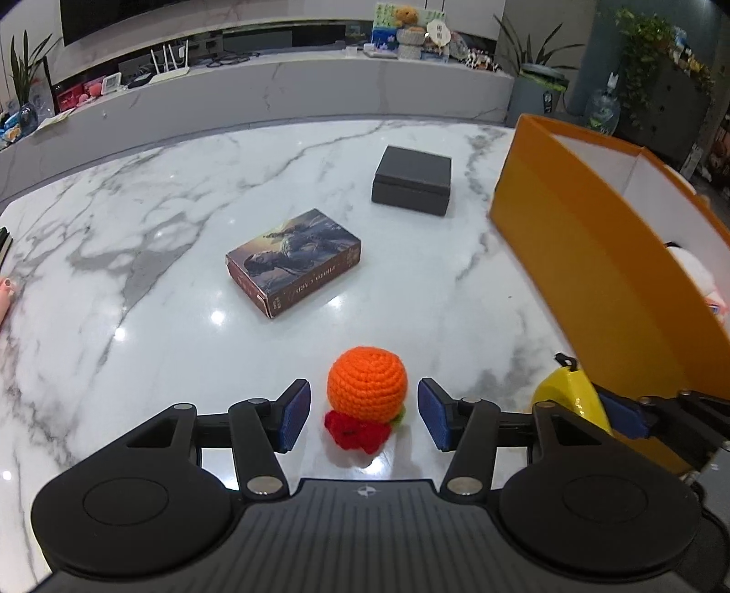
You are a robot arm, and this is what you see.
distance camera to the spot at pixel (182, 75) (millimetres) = 1115
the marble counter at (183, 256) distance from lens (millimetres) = 261
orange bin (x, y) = (593, 256)
